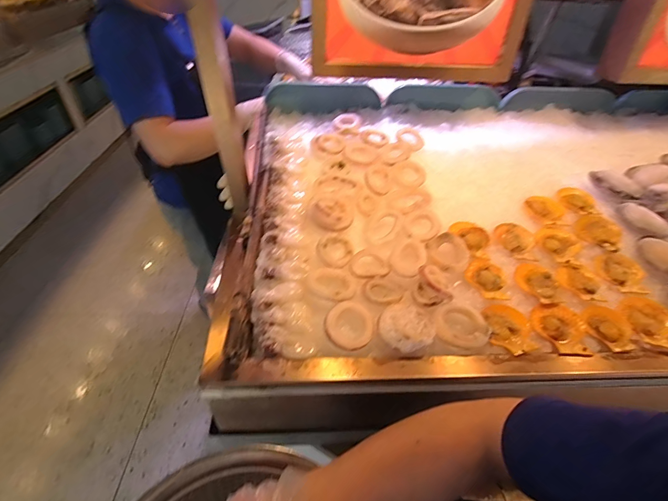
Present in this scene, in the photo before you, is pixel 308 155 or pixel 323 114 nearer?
pixel 308 155

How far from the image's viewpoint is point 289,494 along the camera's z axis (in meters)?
0.324

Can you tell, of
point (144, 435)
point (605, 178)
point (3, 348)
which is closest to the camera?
point (605, 178)

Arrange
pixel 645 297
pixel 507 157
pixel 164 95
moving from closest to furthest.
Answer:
pixel 645 297 < pixel 507 157 < pixel 164 95

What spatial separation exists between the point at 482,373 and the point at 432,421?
0.431 ft

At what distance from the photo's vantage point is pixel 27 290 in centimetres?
183.3

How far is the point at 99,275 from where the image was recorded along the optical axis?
2.039m

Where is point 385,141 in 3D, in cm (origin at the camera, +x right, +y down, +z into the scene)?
(9.9, -20.9, 67.1)

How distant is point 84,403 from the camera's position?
1.472 m

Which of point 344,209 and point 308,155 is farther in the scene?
point 308,155

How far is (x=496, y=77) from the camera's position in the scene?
2.009ft

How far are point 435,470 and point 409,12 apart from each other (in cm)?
61.9

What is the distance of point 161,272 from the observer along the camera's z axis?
2114 millimetres

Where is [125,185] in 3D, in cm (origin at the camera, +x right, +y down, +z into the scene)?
(-144.4, -45.3, 242.5)

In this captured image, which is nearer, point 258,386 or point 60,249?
point 258,386

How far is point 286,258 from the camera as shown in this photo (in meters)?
0.508

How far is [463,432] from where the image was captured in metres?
0.306

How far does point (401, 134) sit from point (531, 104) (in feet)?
1.037

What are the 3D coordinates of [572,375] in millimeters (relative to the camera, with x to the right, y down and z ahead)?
(288, 151, 425)

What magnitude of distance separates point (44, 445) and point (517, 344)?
1.698 m

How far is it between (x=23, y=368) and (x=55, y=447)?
510 mm

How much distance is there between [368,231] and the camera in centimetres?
53.8

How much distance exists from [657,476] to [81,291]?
7.784ft
